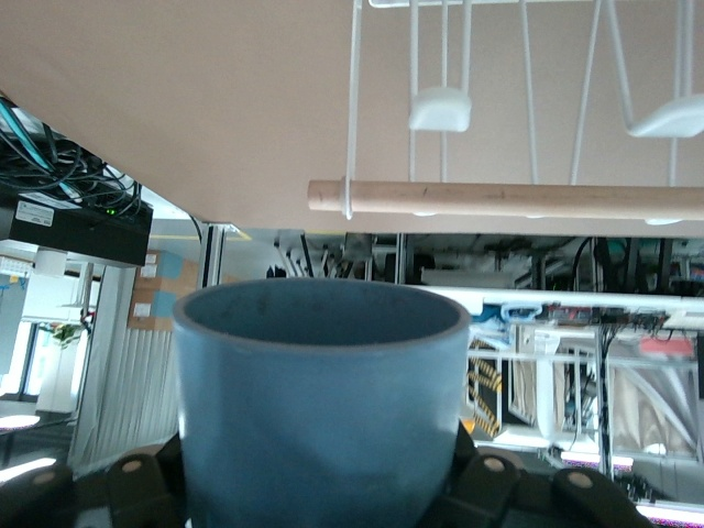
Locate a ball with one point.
I can't find the ball in this picture.
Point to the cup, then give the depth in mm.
<320, 408>, 77 mm
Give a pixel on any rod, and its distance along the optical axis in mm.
<506, 199>, 179 mm
